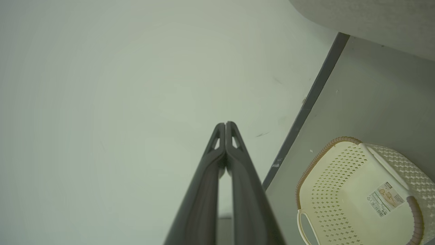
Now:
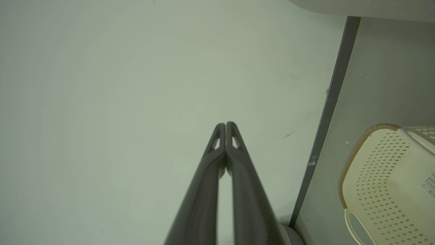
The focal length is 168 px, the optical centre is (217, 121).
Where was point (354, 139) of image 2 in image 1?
[318, 148]
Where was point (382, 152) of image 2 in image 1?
[341, 163]
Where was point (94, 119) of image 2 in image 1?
[59, 77]
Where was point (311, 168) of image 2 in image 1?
[274, 170]
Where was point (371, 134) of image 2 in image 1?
[335, 145]
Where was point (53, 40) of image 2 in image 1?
out of view
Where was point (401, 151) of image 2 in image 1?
[356, 166]
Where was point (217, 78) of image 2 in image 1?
[204, 63]
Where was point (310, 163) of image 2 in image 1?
[274, 165]
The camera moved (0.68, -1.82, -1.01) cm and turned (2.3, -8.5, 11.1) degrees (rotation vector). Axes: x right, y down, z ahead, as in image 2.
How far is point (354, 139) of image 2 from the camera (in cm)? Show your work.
Same point in image 1: (318, 148)
Lens distortion: small
Without the rotation = (318, 148) rotated by (-2.3, 8.5, -11.1) degrees = (361, 133)
Parallax in x = 361 - 354 = 7 px, too small to triangulate
Depth by eye ~ 53.7 cm
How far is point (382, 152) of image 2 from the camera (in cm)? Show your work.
Same point in image 1: (341, 163)
Lens distortion: too large to triangulate
Depth by eye ~ 40.5 cm
